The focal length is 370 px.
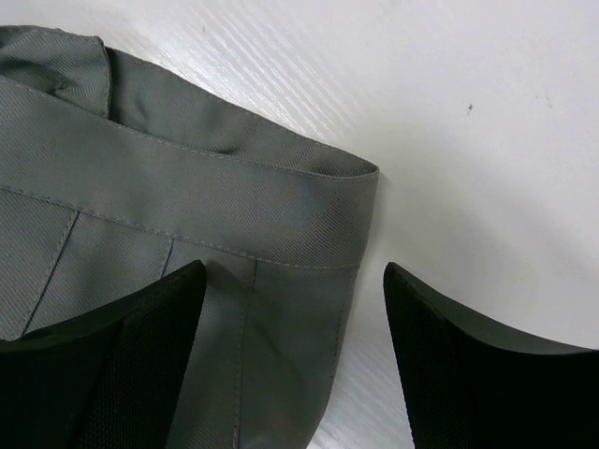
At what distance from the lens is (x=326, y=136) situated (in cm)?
16.3

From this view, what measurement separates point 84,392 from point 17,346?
15mm

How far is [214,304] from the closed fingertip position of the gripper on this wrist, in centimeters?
3.6

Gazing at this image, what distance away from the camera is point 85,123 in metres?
0.145

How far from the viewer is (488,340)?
0.232 feet

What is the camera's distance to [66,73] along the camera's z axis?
14.5 cm

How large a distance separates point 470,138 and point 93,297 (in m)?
0.169

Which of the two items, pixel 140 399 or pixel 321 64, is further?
pixel 321 64

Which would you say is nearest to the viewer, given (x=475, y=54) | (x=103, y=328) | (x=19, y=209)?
(x=103, y=328)

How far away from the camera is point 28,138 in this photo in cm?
13.5

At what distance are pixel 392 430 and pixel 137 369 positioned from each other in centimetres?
13.6

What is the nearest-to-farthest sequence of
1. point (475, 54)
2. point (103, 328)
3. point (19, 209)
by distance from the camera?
point (103, 328)
point (19, 209)
point (475, 54)

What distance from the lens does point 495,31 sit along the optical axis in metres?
0.157

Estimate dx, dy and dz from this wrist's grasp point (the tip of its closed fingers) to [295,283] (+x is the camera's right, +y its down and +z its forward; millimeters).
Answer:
(1, 7, 5)

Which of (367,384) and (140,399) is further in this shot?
(367,384)

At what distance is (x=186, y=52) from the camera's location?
0.528 feet

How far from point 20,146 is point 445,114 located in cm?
17.0

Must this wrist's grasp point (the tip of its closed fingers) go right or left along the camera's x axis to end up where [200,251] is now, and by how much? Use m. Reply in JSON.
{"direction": "left", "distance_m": 0.039}

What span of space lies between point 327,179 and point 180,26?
95 mm

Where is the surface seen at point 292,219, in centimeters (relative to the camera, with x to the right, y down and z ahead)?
(-0.6, -0.1, 14.8)

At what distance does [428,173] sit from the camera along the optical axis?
0.164m

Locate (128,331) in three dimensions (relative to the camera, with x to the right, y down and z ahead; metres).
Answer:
(-0.042, 0.026, 0.086)

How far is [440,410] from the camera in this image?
84 millimetres

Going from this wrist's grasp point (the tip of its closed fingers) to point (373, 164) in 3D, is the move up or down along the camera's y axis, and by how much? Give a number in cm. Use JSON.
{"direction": "up", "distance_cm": 4.4}

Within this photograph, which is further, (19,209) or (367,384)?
(367,384)

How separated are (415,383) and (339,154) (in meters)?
0.095

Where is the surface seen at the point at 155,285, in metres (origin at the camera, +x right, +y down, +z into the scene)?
(-0.047, 0.020, 0.113)
